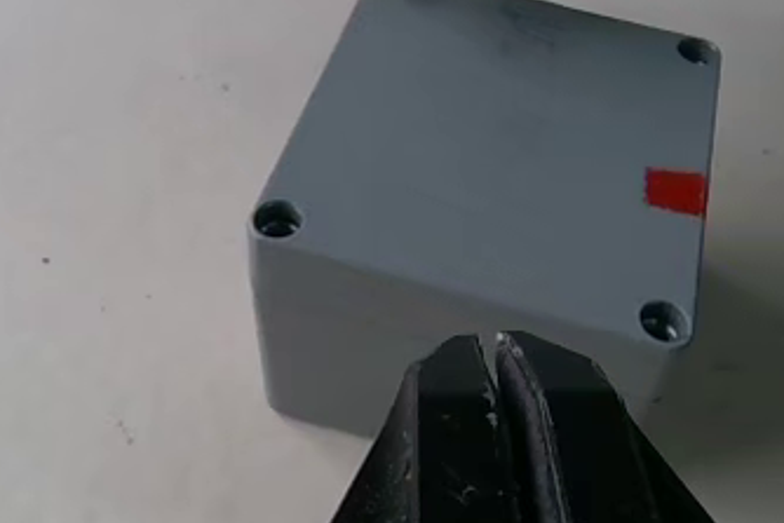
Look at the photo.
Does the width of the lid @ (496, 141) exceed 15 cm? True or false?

False

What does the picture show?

A black gripper in front of a gray box with a red mark on top, resting on a pale surface.

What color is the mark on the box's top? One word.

Red

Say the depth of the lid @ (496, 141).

15.9 cm

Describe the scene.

A gray box with recessed round holes at its corners sits on a pale, lightly speckled surface. A small red patch marks one edge of its top. The black jaws of a gripper reach in from the bottom of the view, in front of the box.

